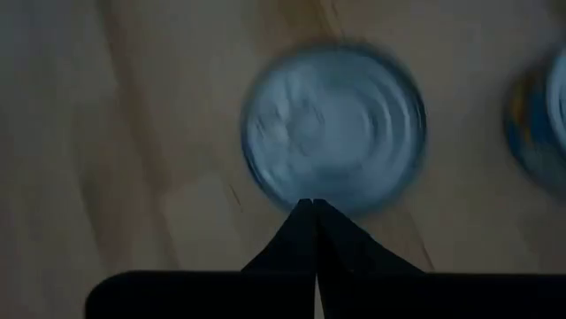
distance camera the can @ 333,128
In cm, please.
Approximately 13.0 cm.

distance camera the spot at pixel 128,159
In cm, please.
Approximately 18.5 cm.

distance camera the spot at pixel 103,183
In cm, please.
Approximately 18.6 cm.

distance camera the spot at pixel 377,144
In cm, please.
Approximately 12.7 cm.

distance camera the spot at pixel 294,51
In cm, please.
Approximately 17.6 cm.

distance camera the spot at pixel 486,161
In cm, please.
Approximately 15.0 cm.

